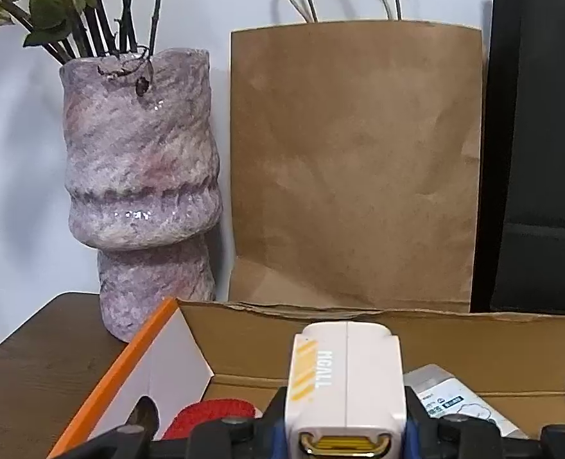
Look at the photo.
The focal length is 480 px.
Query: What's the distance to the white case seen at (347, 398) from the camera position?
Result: Its depth is about 11.5 centimeters.
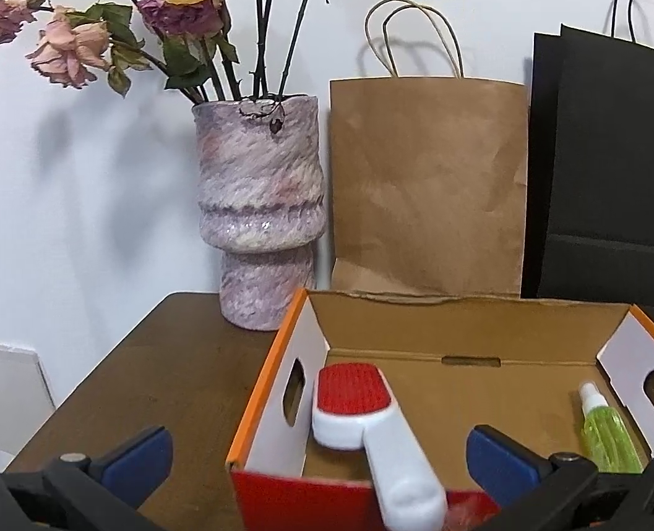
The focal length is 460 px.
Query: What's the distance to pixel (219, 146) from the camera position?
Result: Its depth is about 40.5 centimeters.
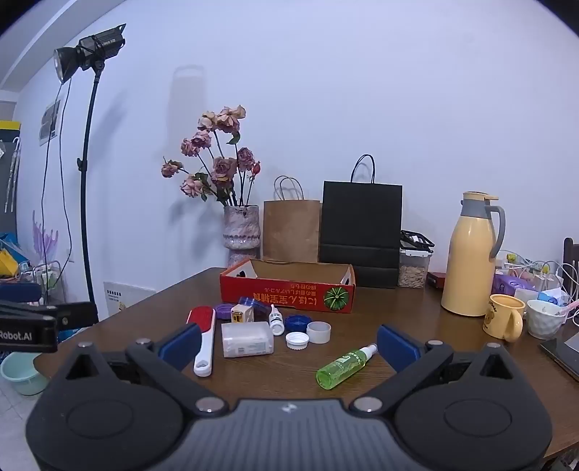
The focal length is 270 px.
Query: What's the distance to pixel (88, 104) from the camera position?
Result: Its depth is about 105.5 centimeters.
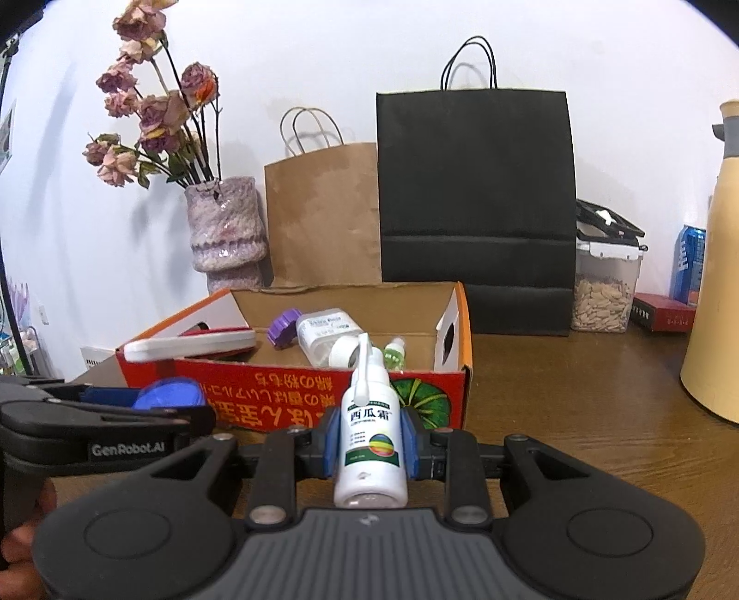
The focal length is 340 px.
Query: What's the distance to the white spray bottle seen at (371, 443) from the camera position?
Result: Its depth is about 11.2 centimeters.
